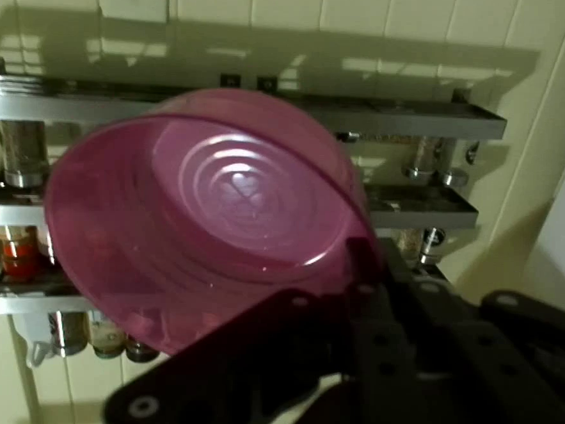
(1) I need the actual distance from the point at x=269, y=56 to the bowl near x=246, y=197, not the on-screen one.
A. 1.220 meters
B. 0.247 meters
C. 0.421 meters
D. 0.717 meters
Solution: C
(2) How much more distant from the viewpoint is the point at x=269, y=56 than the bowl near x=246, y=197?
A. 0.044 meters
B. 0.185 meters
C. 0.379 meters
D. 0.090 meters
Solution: C
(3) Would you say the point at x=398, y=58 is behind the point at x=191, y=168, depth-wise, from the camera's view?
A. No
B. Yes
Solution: B
